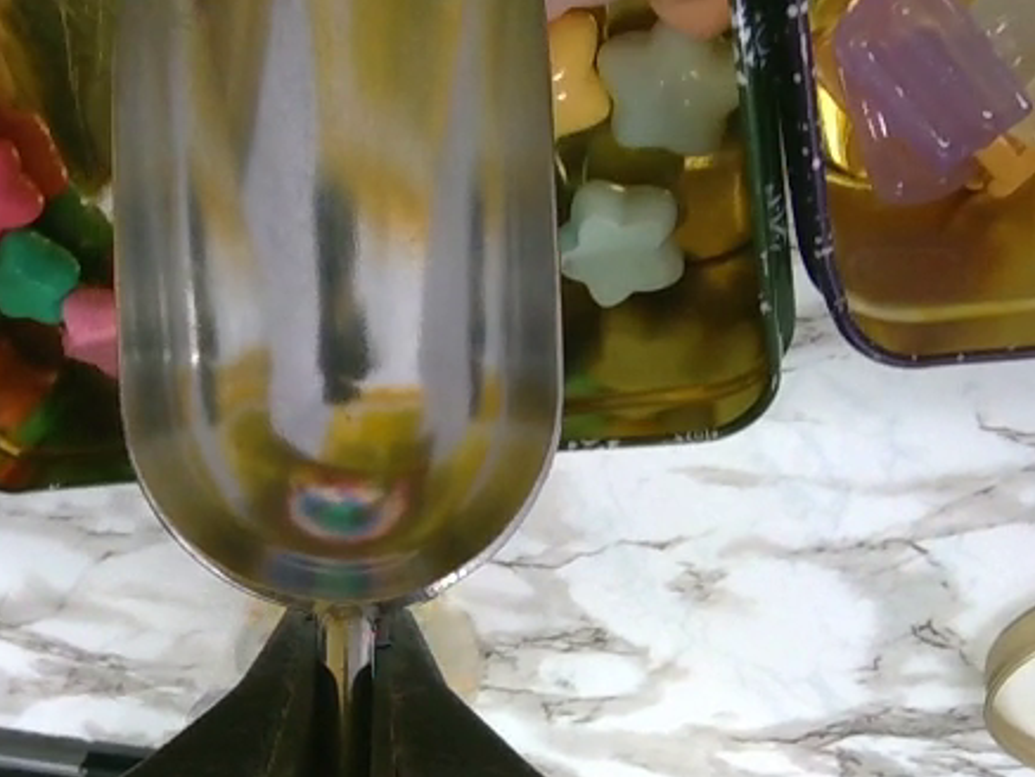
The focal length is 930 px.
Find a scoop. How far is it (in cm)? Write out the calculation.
Position in the image: (332, 264)
Opposite edges: (117, 262), (555, 252)
Apparent size = √((555 − 117)² + (262 − 252)²) = 438 px
Actual size ≈ 5.6 cm
Distance from the camera = focal length × actual size / apparent size = 930 × 5.6 / 438 = 11.9 cm
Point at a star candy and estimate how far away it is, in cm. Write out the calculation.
Position in the image: (621, 240)
Opposite edges: (621, 185), (621, 302)
Apparent size = 302 − 185 = 117 px
Actual size ≈ 2.0 cm
Distance from the camera = focal length × actual size / apparent size = 930 × 2.0 / 117 = 15.9 cm
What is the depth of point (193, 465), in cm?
11.9
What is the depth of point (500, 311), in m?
0.12
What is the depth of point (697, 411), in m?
0.15
